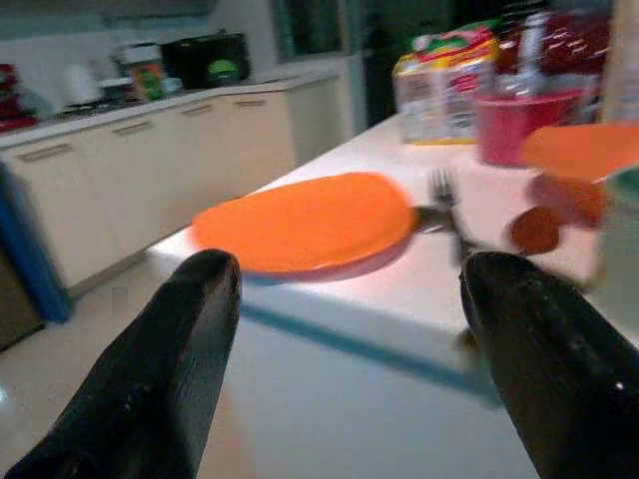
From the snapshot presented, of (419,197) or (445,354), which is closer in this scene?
(445,354)

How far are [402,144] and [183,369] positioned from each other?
0.640 meters

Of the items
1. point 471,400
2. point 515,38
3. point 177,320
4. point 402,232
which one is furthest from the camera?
point 515,38

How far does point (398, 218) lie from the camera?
0.374m

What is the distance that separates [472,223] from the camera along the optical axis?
373 millimetres

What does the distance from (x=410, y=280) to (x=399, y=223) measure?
0.076 m

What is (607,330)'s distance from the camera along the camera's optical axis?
0.208 feet

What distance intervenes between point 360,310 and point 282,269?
72 mm

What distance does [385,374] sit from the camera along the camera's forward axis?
1.043ft

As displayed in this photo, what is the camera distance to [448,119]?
23.90 inches

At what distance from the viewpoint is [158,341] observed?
6.3 centimetres

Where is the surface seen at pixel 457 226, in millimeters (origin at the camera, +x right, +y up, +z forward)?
(124, 8, 365)

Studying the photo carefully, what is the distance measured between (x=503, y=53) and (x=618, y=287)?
0.432 m

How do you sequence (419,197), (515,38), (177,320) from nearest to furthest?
(177,320) < (419,197) < (515,38)

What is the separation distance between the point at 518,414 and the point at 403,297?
212 millimetres

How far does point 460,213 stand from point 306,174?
25.8cm

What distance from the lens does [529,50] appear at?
1.708ft

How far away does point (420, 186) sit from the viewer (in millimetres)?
479

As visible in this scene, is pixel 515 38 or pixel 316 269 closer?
pixel 316 269

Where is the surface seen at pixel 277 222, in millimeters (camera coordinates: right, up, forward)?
(-44, 13, 428)

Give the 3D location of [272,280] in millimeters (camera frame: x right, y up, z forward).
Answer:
(-38, -37, 327)

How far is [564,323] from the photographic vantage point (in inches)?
2.57

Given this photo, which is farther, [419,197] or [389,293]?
[419,197]
